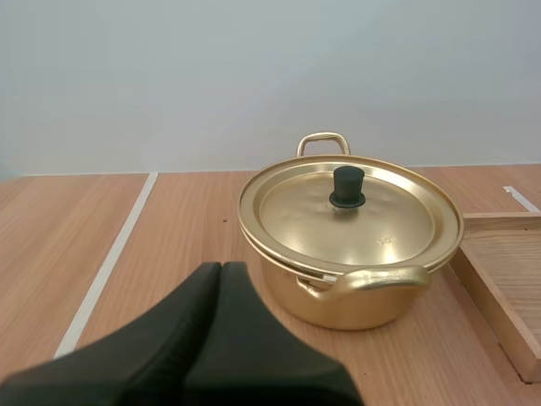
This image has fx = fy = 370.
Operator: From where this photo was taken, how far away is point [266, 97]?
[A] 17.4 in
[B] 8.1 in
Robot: A
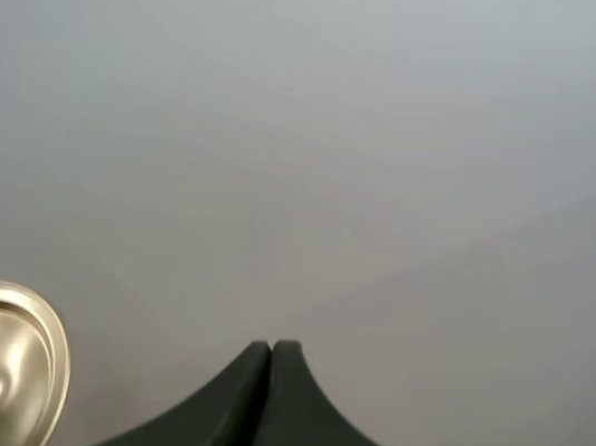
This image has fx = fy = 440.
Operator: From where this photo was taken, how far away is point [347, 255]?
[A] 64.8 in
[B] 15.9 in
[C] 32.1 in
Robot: B
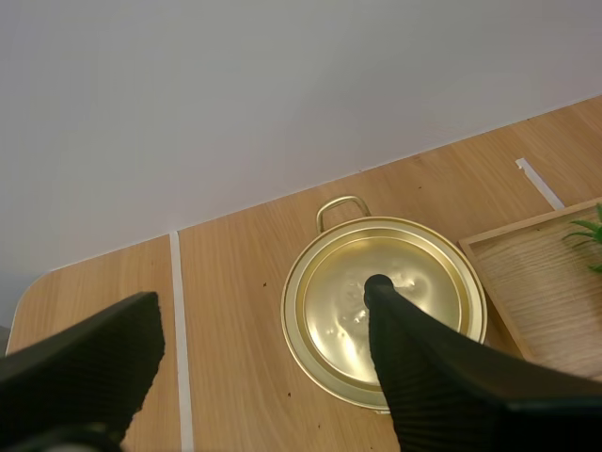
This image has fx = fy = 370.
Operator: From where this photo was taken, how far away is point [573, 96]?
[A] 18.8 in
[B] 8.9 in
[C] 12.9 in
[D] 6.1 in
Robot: A
